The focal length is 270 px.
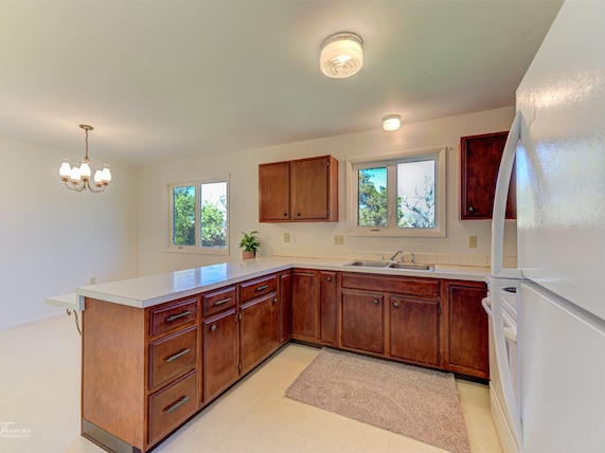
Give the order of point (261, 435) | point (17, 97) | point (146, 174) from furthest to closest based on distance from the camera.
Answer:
point (146, 174) > point (17, 97) > point (261, 435)

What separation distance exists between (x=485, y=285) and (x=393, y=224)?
1099mm

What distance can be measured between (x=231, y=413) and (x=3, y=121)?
11.7 ft

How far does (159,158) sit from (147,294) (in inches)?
138

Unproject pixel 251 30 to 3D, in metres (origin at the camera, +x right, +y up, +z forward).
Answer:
(-0.29, 1.10, 1.54)

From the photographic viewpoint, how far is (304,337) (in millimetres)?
2816

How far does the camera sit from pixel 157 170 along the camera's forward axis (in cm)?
467

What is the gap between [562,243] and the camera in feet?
1.77

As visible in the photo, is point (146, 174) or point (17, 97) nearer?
point (17, 97)

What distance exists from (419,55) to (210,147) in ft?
9.33

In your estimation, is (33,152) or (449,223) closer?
(449,223)

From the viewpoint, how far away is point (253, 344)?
2.27 m

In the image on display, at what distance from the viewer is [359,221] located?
3215mm

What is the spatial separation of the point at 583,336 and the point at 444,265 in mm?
2479

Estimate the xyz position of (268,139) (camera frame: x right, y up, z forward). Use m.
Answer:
(-0.43, 1.09, 3.41)

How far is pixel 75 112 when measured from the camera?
8.36 ft

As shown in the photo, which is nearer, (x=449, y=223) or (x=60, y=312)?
(x=449, y=223)

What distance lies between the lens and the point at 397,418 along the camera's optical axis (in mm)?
1813

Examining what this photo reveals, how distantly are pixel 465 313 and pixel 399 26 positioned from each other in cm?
206

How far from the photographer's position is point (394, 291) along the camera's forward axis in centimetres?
244

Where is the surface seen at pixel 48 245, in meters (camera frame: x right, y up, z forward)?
(-3.44, -0.25, 3.63)

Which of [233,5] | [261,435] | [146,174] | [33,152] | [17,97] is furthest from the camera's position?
[146,174]

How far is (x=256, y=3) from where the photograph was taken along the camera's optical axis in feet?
4.45
